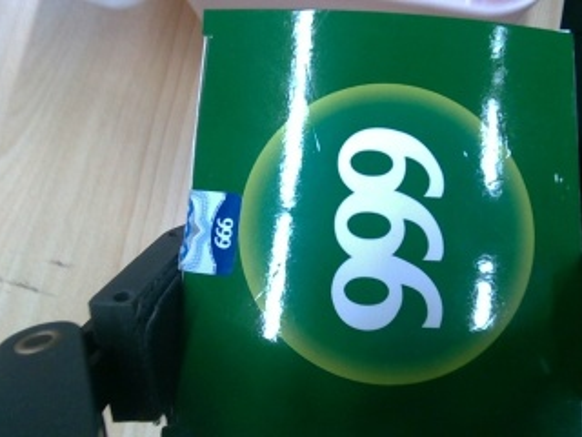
**What distance is there between point (224,341) and point (457,221), in centimetres?**
Approximately 5 centimeters

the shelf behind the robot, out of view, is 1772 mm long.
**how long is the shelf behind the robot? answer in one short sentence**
the shelf behind the robot is 1772 mm long.

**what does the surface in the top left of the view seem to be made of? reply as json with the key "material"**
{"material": "wood"}

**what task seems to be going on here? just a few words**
picking up or handling a box

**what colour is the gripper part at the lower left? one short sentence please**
the gripper part there is black.

